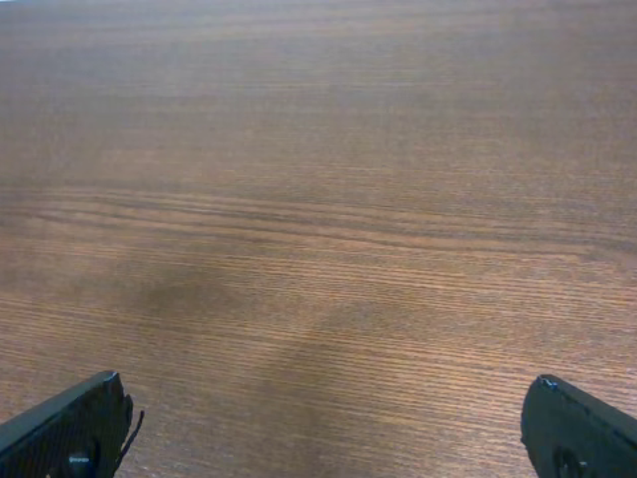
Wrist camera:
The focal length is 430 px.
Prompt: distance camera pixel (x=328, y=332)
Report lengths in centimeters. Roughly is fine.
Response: Approx. 23 cm

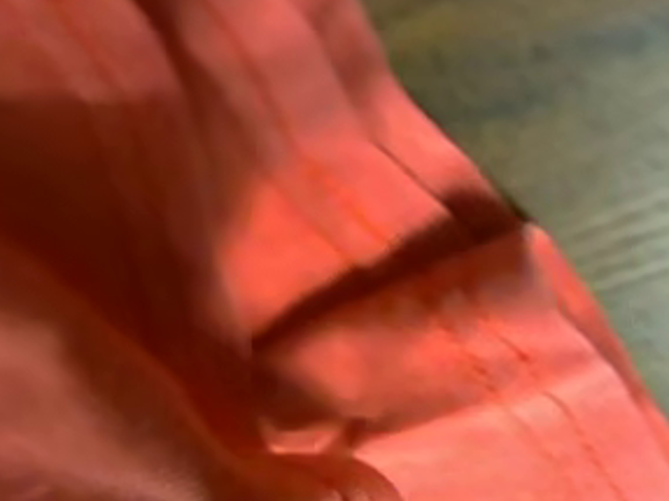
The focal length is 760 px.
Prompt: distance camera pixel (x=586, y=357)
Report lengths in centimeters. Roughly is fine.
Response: Approx. 11 cm

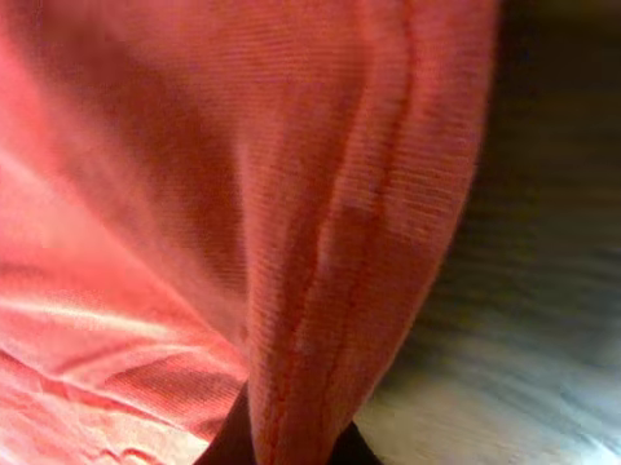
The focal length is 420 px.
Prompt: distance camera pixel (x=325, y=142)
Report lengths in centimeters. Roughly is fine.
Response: Approx. 7 cm

